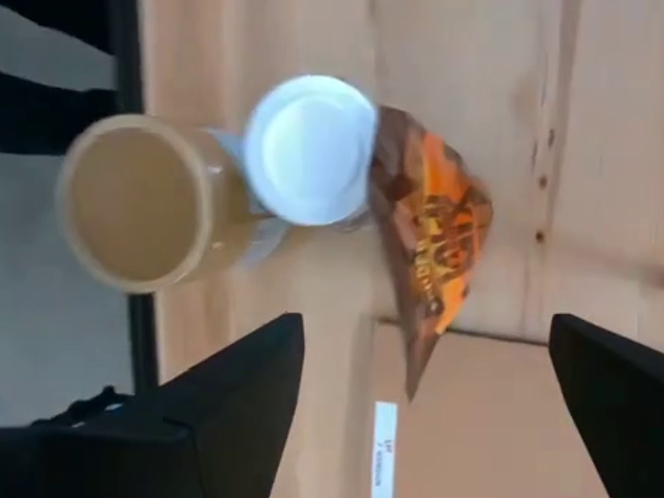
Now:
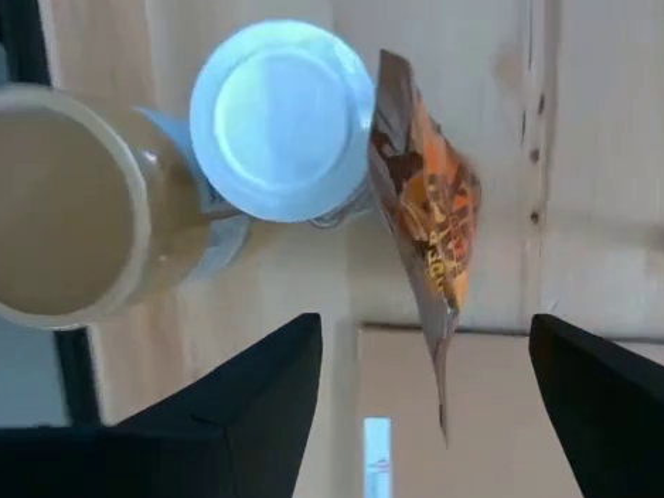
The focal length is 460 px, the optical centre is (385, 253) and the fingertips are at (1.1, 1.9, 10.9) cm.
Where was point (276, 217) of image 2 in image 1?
[304, 221]
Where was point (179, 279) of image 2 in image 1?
[229, 264]
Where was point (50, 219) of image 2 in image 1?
[141, 211]
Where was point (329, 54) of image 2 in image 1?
[349, 104]
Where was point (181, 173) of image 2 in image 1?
[236, 182]
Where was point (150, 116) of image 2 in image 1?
[218, 137]
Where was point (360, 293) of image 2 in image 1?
[380, 290]
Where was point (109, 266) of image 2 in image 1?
[179, 248]
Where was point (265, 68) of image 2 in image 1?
[303, 111]
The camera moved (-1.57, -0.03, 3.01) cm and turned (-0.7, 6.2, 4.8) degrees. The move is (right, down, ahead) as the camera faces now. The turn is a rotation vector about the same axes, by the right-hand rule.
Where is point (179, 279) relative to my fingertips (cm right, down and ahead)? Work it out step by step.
In image 1: (229, 264)
Lens distortion: small
With the camera's turn undone = (229, 264) rotated by (0.7, -6.2, -4.8) degrees = (173, 274)
Shift in x = 173 − 179 = -6 px, too small to triangulate
Depth by eye ≈ 12.5 cm
Right of the camera = (x − centre x) × depth / focal length = (179 − 385) × 12.5 / 460 = -5.6 cm
Down from the camera = (y − centre y) × depth / focal length = (279 − 253) × 12.5 / 460 = 0.7 cm
From the fingertips = (right, down, depth) − fingertips = (-5.6, 0.7, 12.5) − (1.1, 1.9, 10.9) = (-6.7, -1.2, 1.6) cm
Between the fingers? no
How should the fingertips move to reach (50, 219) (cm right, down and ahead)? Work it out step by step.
In image 1: (141, 211)
Lens distortion: small
With the camera's turn undone = (141, 211) rotated by (0.7, -6.2, -4.8) degrees = (70, 226)
Shift in x = 70 − 50 = 20 px
Pixels from centre = 70 − 385 = -315 px
Depth = (focal length × move right − pixels from centre × move ahead) / shift = (460 × (-1.57) − (-315) × 3.01) / 20 = (-722.2 − (-948.15)) / 20 = 225.95 / 20 = 11.3 cm
Right of the camera ≈ -8.4 cm
Down from the camera ≈ -0.8 cm
From the fingertips = (right, down, depth) − fingertips = (-8.4, -0.8, 11.3) − (1.1, 1.9, 10.9) = (-9.5, -2.7, 0.4) cm
Between the fingers? no
